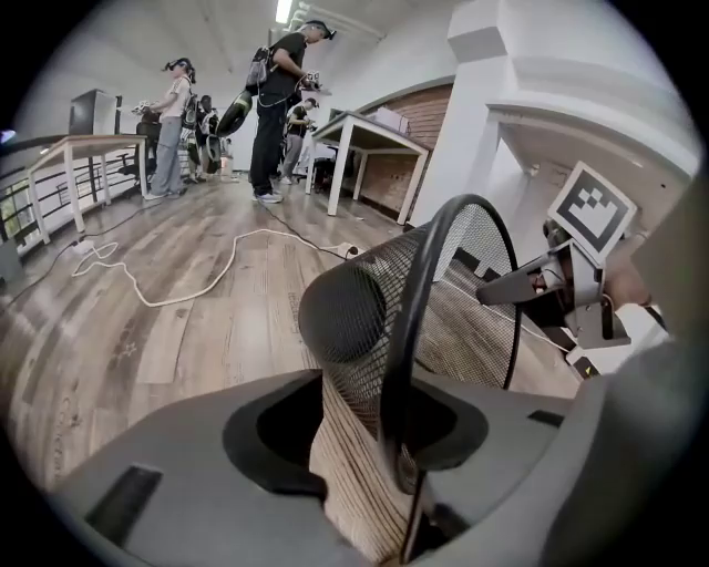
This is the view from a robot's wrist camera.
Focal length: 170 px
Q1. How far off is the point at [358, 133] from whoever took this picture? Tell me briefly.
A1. In camera coordinates, the point at [358, 133] has a depth of 1104 mm.

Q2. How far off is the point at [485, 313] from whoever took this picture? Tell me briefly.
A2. In camera coordinates, the point at [485, 313] has a depth of 611 mm.

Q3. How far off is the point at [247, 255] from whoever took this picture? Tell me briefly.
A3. In camera coordinates, the point at [247, 255] has a depth of 551 mm.

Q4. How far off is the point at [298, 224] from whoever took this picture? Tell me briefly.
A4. In camera coordinates, the point at [298, 224] has a depth of 926 mm.

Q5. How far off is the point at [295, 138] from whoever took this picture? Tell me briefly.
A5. In camera coordinates, the point at [295, 138] has a depth of 2217 mm.

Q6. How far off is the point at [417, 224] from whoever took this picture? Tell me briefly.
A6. In camera coordinates, the point at [417, 224] has a depth of 1199 mm.

